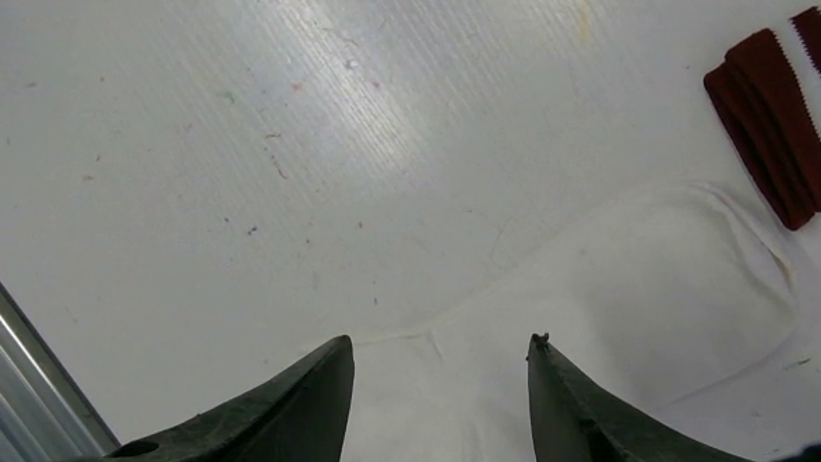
If I exchange the positions of the striped sock @ (802, 94) and the white sock @ (665, 293), which way does the white sock @ (665, 293) travel in this photo, right or left?
Answer: Right
If the white sock @ (665, 293) is tapped gently on its left side as the camera sees it, so it shifts a bit, are the striped sock @ (802, 94) and the white sock @ (665, 293) further apart or closer together afterwards?
Answer: Closer together
